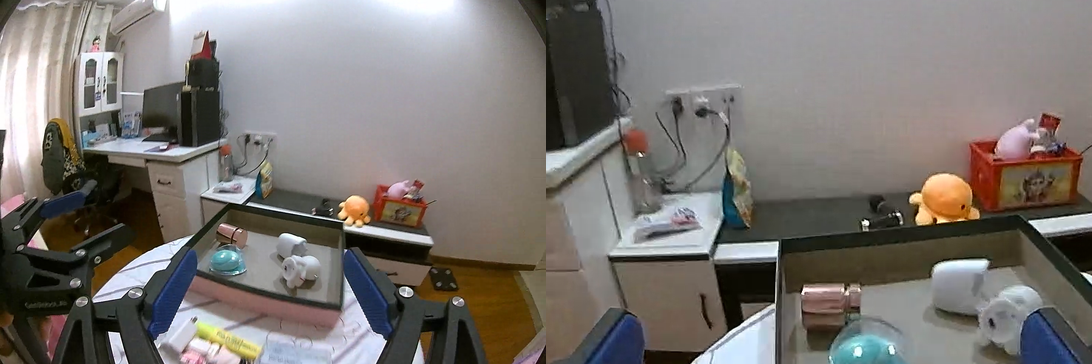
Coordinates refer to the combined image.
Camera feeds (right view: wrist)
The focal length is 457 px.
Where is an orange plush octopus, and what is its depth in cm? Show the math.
Location: (942, 197)
Opposite edges: (909, 202), (973, 194)
Size in pixels = √((973 − 909)² + (202 − 194)²) = 64 px
Actual size ≈ 18.6 cm
Distance = focal length × actual size ÷ size in pixels = 457 × 18.6 ÷ 64 = 132.8 cm
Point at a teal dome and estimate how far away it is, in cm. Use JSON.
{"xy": [864, 353], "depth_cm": 34.0}
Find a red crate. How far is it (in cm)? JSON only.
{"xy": [1027, 173], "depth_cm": 127.8}
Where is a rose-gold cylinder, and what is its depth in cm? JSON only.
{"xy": [831, 302], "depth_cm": 39.0}
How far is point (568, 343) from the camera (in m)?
1.066
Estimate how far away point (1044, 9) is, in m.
1.321
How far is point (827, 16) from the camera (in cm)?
131.7
